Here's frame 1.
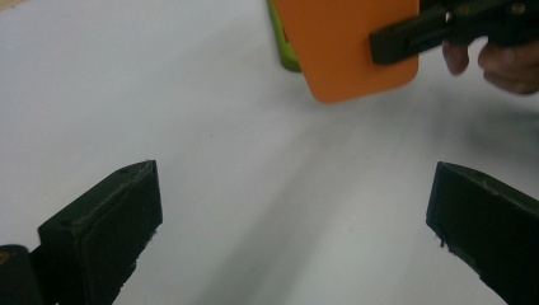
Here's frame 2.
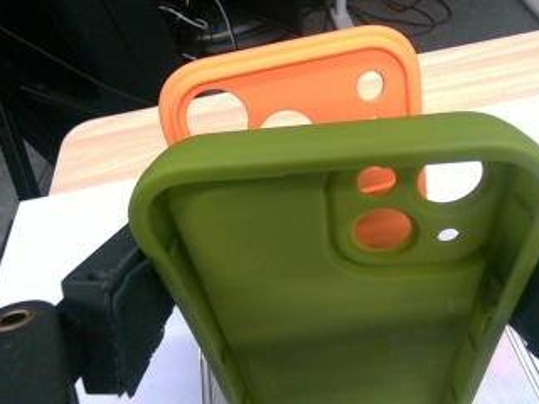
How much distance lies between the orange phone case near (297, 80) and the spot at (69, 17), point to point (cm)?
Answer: 117.6 centimeters
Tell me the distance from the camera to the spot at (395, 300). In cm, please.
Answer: 8.6 centimeters
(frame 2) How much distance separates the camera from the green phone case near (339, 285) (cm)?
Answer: 8.4 centimeters
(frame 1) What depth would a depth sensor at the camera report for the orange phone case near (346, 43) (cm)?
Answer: 17.0 centimeters
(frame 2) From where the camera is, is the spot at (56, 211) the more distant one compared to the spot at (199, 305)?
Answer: yes
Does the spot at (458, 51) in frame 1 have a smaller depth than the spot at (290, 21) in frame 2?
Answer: yes
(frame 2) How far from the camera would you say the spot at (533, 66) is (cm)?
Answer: 29.3 centimeters
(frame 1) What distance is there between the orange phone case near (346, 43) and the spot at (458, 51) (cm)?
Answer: 10.2 centimeters
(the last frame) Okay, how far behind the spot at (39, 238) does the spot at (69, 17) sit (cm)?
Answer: 77.4 centimeters
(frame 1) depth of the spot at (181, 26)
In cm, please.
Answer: 28.3 centimeters
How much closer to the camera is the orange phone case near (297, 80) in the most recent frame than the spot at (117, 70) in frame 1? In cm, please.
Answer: 14.1 centimeters
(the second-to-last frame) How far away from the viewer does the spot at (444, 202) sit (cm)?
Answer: 8.2 centimeters
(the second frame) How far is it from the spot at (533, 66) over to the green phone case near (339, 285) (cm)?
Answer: 32.5 centimeters
